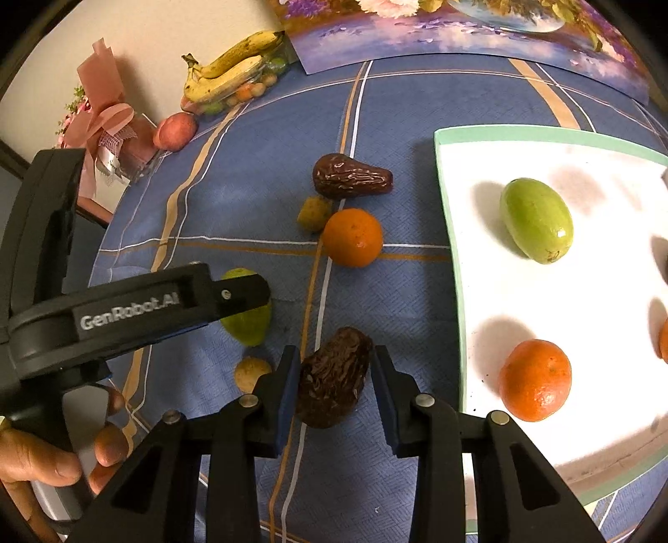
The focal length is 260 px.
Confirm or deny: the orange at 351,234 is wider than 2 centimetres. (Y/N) Y
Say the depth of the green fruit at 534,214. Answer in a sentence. I'd say 9.0 centimetres.
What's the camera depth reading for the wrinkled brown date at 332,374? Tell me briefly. Roughly 10.3 centimetres from the viewpoint.
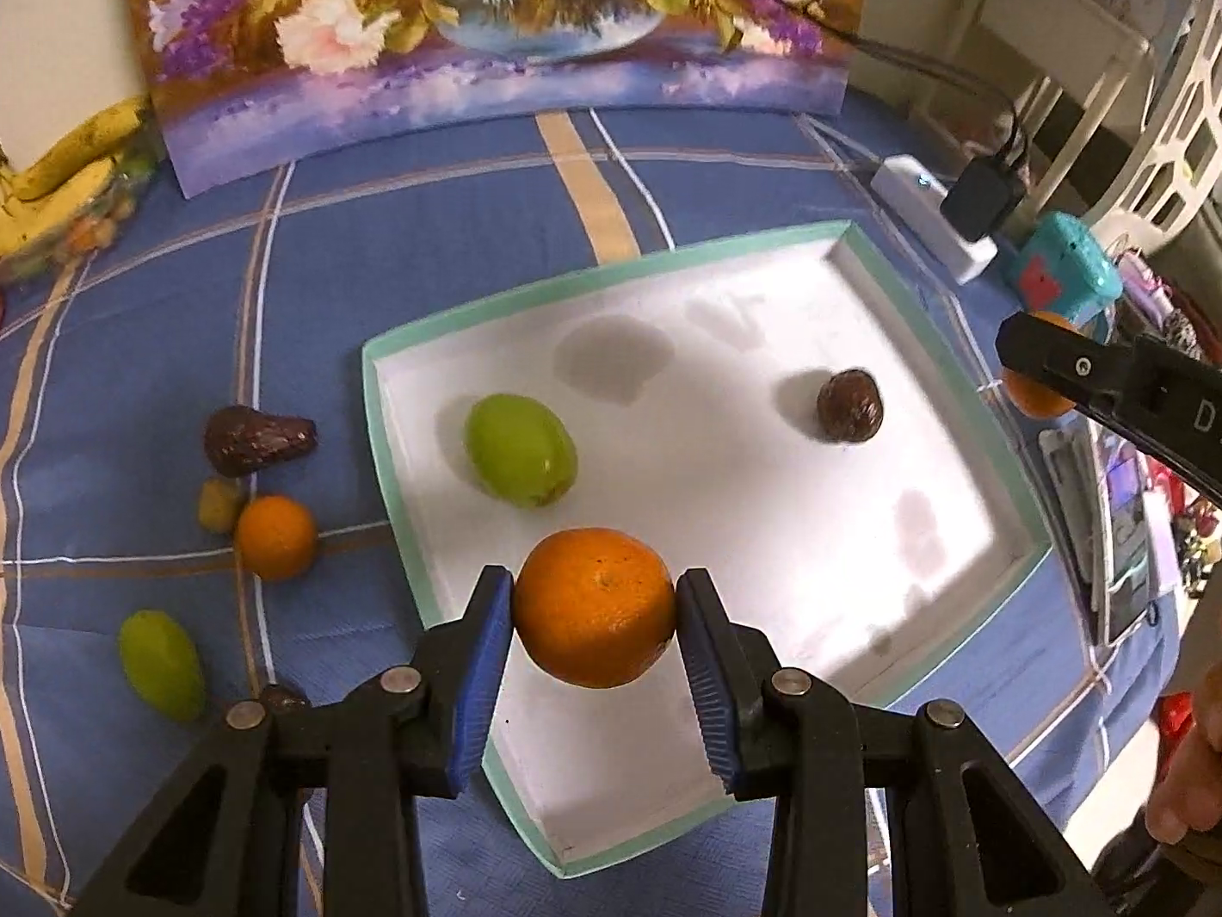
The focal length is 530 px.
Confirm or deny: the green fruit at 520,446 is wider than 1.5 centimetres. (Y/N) Y
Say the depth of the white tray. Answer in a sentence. I'd say 24.8 centimetres.
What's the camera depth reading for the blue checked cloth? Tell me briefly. Roughly 28.3 centimetres from the viewpoint.
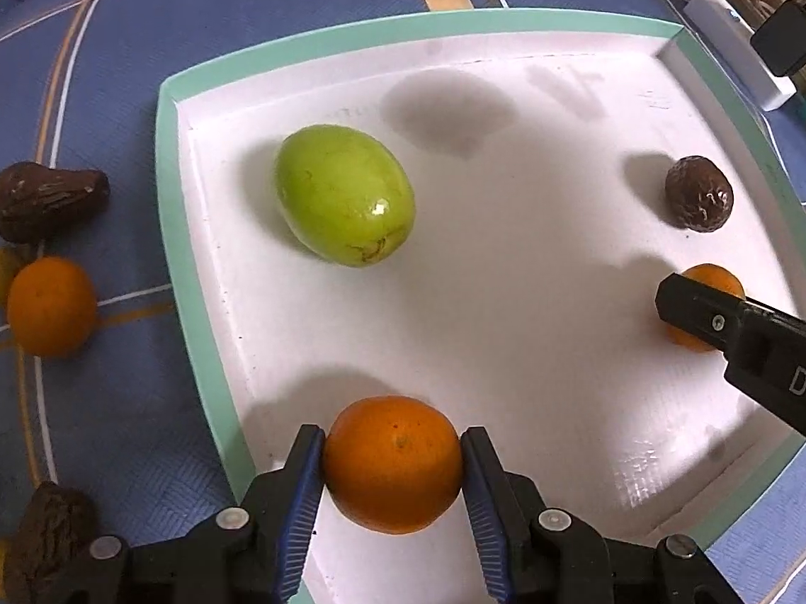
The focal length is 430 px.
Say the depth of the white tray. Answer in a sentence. I'd say 16.5 centimetres.
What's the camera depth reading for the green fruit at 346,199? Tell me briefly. Roughly 11.3 centimetres from the viewpoint.
